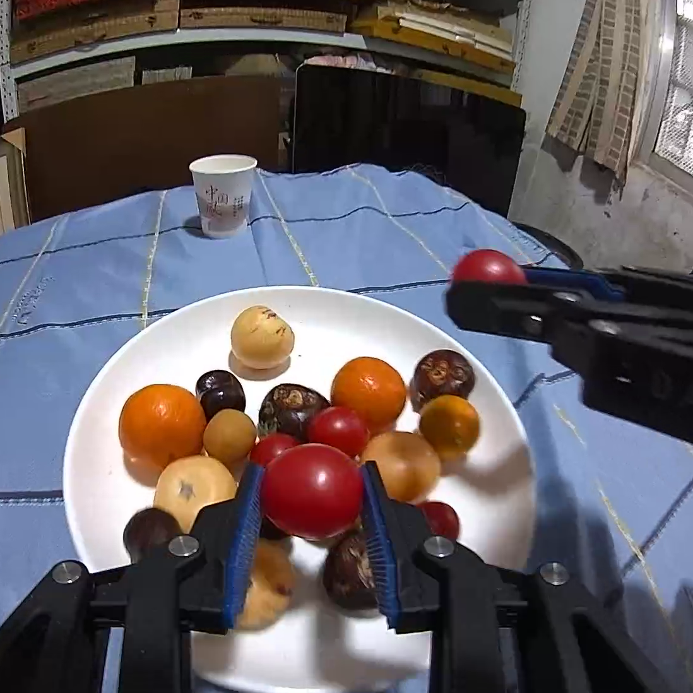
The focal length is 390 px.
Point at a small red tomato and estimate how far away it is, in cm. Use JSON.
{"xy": [313, 487], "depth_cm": 10.2}
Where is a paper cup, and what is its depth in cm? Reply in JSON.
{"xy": [221, 180], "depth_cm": 35.3}
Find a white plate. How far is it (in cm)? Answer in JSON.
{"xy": [316, 652], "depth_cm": 13.8}
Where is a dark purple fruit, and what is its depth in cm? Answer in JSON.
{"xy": [151, 527], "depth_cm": 13.1}
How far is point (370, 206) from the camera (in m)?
0.487
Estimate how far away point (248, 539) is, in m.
0.088
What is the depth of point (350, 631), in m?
0.150
